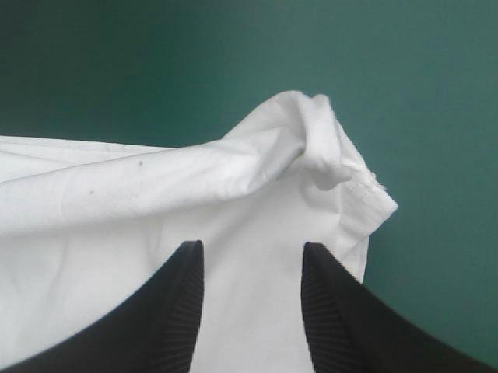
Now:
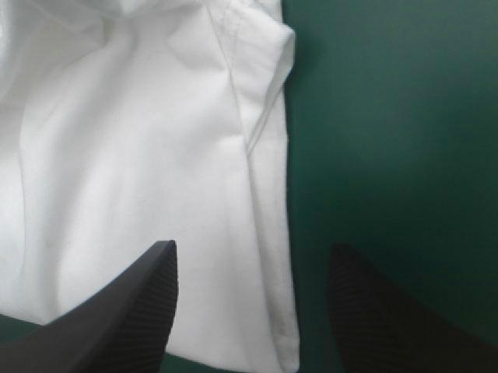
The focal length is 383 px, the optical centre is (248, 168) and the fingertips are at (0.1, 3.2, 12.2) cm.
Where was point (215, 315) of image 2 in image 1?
out of view
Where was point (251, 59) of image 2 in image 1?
[367, 214]
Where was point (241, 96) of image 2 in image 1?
[342, 231]
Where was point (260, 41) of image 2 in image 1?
[377, 207]
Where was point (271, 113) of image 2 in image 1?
[358, 245]
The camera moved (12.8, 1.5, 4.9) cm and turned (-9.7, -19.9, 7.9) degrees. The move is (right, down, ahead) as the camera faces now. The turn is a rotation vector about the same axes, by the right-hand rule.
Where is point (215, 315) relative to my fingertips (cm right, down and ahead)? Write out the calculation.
In image 1: out of view, so can't triangulate
Depth ≈ 15.4 cm
Right of the camera = (x - centre x) * depth / focal length = (215 - 248) * 15.4 / 383 = -1.3 cm
Down from the camera = (y - centre y) * depth / focal length = (315 - 168) * 15.4 / 383 = 5.9 cm
Offset = (right, down, depth) - fingertips = (-1.3, 5.9, 15.4) - (0.1, 3.2, 12.2) = (-1.4, 2.7, 3.2) cm
Would the fingertips close on that exact spot? no
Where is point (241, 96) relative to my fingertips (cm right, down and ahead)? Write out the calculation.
In image 1: (342, 231)
Lens distortion: small
With the camera's turn undone = (342, 231) rotated by (9.7, 19.9, -7.9) degrees = (506, 144)
Shift in x = 506 - 241 = 265 px
Pixels from centre = 506 - 248 = 258 px
Depth = (focal length * move right - pixels from centre * move ahead) / shift = (383 * 12.8 - 258 * 4.9) / 265 = (4902.4 - 1264.2) / 265 = 3638.2 / 265 = 13.7 cm
Right of the camera = (x - centre x) * depth / focal length = (241 - 248) * 13.7 / 383 = -0.3 cm
Down from the camera = (y - centre y) * depth / focal length = (96 - 168) * 13.7 / 383 = -2.6 cm
Offset = (right, down, depth) - fingertips = (-0.3, -2.6, 13.7) - (0.1, 3.2, 12.2) = (-0.4, -5.8, 1.5) cm
Would the fingertips close on that exact spot? no
